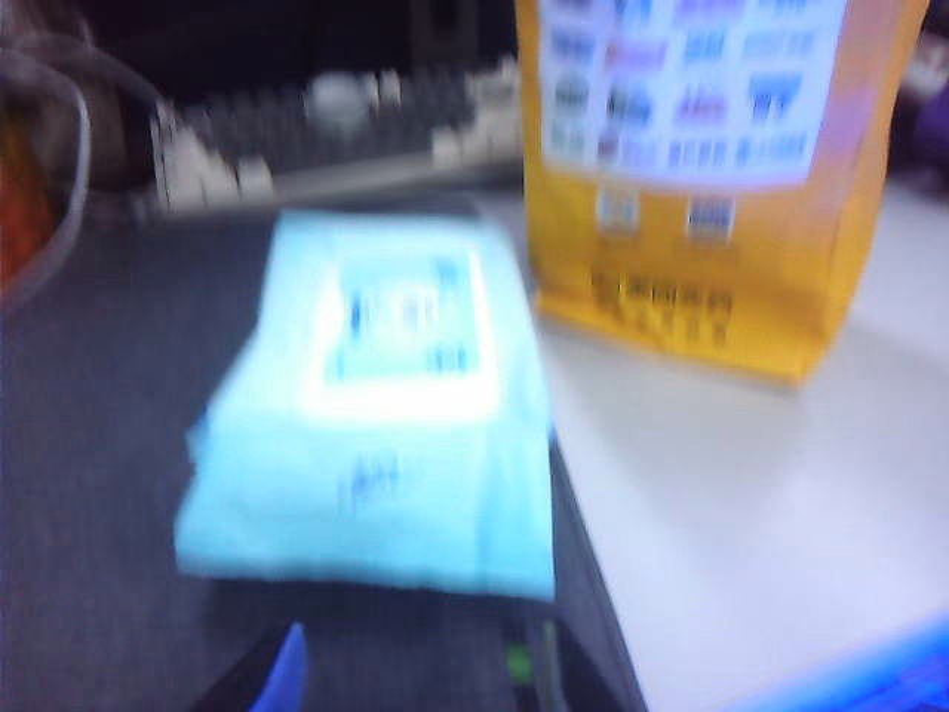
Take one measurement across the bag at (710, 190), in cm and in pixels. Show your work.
Actual span ≈ 15.8 cm
Edges: (527, 190), (881, 190)
Apparent span = 881 − 527 = 354 px
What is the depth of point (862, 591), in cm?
24.7
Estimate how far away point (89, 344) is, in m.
0.342
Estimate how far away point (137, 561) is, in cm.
24.1
